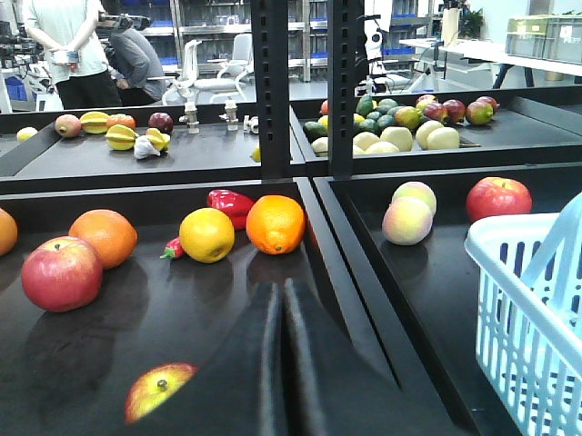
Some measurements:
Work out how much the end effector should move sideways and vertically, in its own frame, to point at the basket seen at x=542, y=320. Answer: 0.184 meters to the right and 0.120 meters down
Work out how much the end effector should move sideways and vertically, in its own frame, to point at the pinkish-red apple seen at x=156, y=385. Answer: 0.096 meters to the left and 0.203 meters down
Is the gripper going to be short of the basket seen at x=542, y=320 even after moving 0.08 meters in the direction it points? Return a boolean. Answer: true
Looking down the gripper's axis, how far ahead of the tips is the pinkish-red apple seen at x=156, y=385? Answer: 0.186 meters
